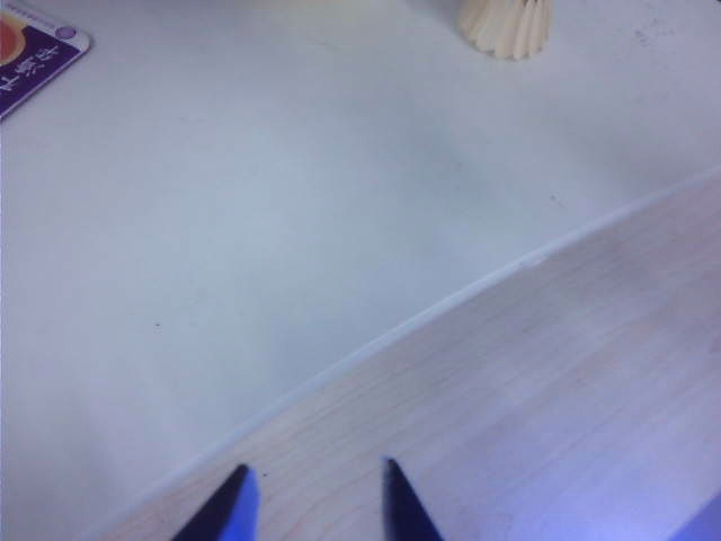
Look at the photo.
**left/right + up/down from the gripper axis to the purple card
(Unit: inches)**
6.9 inches left / 2.1 inches up

**To reach the shuttlecock, how far do I go left or right, up or down, forward or back (inches)?**
3.7 inches right / 2.2 inches up / 11.5 inches forward

**The purple card: still ahead of the fingertips after they advance 20 inches in the direction they face?**
No

